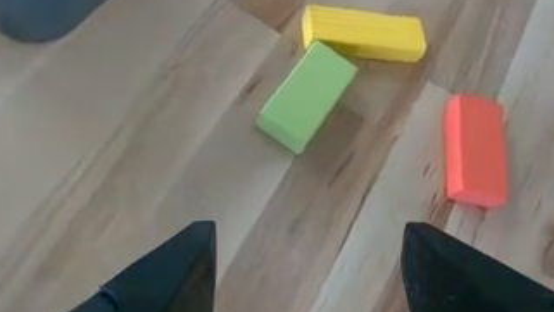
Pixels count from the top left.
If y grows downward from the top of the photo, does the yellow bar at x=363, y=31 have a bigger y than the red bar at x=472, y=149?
no
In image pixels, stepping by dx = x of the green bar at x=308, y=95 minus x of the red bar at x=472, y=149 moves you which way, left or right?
left
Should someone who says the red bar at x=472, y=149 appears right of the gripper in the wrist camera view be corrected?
no
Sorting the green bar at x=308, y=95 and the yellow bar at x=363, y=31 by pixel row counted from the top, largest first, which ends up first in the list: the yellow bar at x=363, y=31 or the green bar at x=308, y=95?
the green bar
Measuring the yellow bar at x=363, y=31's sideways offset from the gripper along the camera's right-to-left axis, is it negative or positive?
negative
